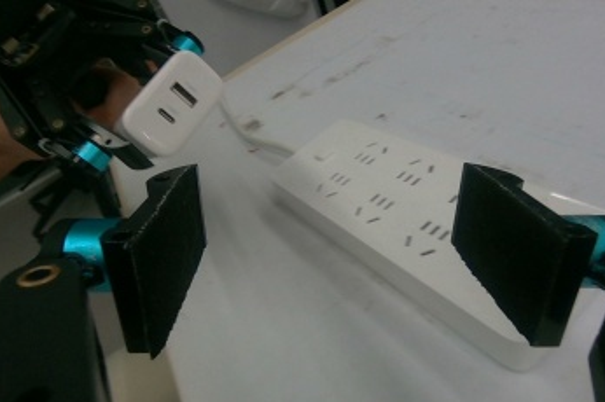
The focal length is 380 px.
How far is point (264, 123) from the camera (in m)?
0.442
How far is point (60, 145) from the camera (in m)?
0.200
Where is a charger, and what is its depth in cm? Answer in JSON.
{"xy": [173, 102], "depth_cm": 17.4}
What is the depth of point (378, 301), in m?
0.228
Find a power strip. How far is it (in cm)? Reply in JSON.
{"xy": [364, 182], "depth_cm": 26.2}
